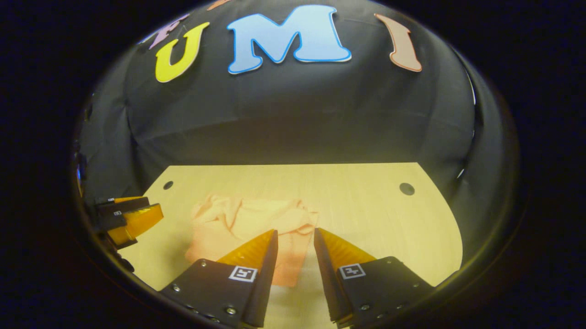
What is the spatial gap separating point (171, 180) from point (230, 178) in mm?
296

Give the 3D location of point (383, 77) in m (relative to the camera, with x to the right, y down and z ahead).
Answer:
(0.259, -0.296, 0.281)

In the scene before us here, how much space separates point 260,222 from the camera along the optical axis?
0.296 m

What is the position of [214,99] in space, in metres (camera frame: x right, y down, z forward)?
(-0.243, -0.242, 0.360)

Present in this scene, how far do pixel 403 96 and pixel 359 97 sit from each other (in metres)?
0.160

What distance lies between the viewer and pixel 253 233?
273mm

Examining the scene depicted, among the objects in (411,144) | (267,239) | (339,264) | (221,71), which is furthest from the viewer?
(411,144)

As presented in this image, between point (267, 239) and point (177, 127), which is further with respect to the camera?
point (177, 127)

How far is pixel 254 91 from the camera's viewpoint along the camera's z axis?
34.6 cm

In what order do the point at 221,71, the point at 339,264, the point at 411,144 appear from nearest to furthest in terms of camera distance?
the point at 339,264 < the point at 221,71 < the point at 411,144

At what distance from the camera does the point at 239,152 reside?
0.474 meters

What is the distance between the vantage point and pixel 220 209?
31.8 cm

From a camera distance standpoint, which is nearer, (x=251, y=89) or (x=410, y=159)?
(x=251, y=89)

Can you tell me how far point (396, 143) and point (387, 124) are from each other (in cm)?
9.1

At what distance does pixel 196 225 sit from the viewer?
26.7 centimetres

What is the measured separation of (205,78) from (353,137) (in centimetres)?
51.8

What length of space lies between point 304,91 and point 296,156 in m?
0.229

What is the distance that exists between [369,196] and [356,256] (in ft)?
0.949

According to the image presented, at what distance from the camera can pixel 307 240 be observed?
258 mm

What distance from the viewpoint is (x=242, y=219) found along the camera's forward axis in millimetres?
303

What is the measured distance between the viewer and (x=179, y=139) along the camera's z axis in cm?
44.6

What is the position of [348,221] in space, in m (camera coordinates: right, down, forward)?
(0.119, 0.131, 0.282)

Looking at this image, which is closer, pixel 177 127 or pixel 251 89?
pixel 251 89
